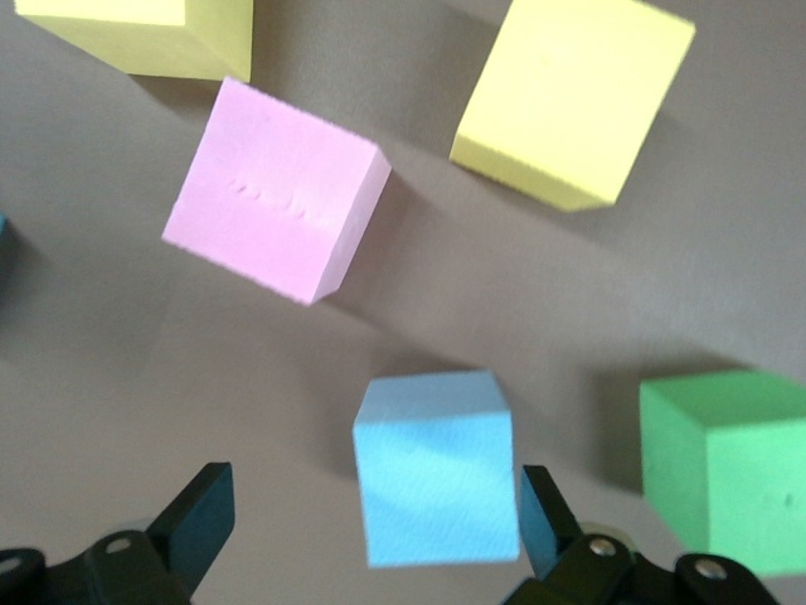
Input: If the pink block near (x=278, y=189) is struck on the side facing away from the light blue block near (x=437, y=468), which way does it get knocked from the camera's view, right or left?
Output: Right.
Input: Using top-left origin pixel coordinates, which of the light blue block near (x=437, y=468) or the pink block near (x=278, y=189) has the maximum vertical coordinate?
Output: The light blue block.
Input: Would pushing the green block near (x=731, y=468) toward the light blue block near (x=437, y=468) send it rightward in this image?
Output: No.
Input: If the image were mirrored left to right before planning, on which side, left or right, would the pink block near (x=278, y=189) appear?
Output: Right.
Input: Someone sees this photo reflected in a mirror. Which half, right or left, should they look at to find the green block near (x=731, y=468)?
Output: Left.
